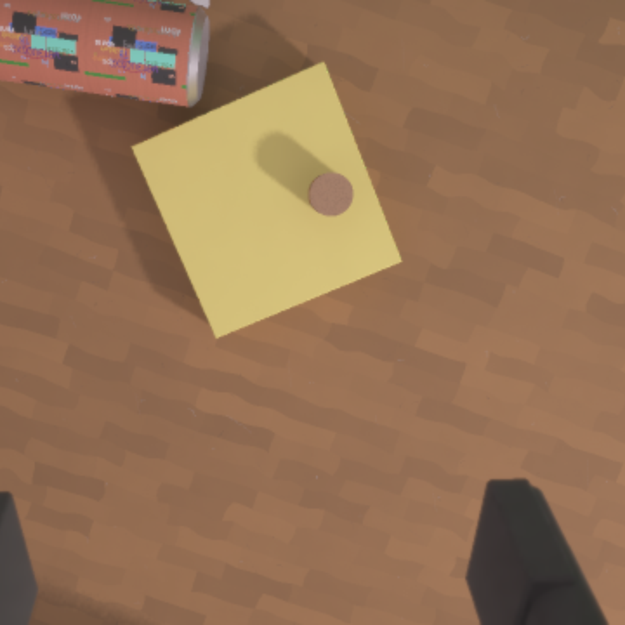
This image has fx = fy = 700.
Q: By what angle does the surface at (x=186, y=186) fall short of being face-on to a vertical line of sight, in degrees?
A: 0 degrees
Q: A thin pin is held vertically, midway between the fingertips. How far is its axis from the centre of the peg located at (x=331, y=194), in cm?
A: 6.2cm
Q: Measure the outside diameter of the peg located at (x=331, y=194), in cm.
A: 2.4cm
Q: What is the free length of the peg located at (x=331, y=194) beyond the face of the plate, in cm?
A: 1.9cm
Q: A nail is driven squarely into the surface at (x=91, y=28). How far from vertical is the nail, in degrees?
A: 7 degrees
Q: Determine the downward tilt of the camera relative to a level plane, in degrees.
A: 79 degrees
